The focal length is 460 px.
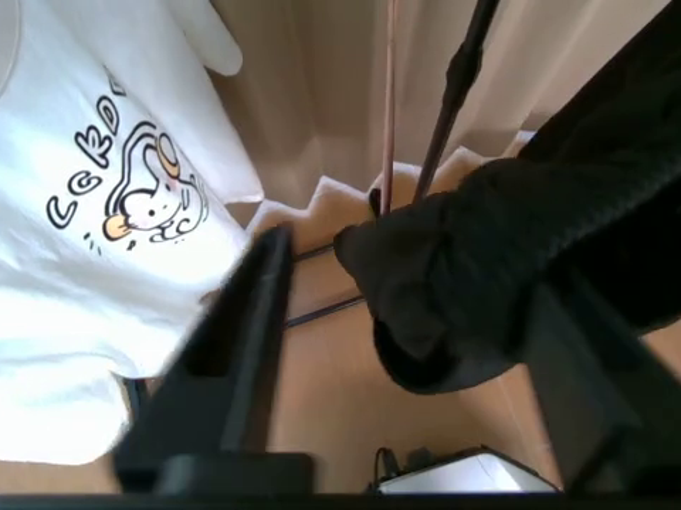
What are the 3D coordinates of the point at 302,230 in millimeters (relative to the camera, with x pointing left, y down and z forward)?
(100, -69, 1298)

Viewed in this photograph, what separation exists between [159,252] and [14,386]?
286 mm

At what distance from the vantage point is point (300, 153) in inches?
40.28

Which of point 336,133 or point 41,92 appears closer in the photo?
point 41,92

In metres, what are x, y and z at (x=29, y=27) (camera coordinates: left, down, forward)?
(0.222, -0.163, 0.339)

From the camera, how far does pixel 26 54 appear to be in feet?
1.109

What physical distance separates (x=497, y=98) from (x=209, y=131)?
69.2cm

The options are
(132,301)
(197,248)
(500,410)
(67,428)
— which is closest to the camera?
(67,428)

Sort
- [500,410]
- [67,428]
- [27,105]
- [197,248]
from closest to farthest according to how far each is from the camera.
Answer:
[27,105]
[67,428]
[197,248]
[500,410]

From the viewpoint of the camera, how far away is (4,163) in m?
0.339

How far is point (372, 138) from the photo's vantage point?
1.048 metres

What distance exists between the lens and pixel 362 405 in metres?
1.140

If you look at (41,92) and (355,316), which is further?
(355,316)

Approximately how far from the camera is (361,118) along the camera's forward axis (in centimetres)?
97.7

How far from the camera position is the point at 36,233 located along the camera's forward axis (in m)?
0.387

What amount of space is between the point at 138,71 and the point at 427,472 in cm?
80.5

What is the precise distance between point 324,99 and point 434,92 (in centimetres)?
23.8

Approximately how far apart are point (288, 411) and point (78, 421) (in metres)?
0.775

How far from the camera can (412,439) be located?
3.631ft

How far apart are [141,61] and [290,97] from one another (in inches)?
15.19

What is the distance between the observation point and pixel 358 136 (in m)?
1.052

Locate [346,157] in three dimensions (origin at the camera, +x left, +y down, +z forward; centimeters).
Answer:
(-2.1, -24.5, 116.3)

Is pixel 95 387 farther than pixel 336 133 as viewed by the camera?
No
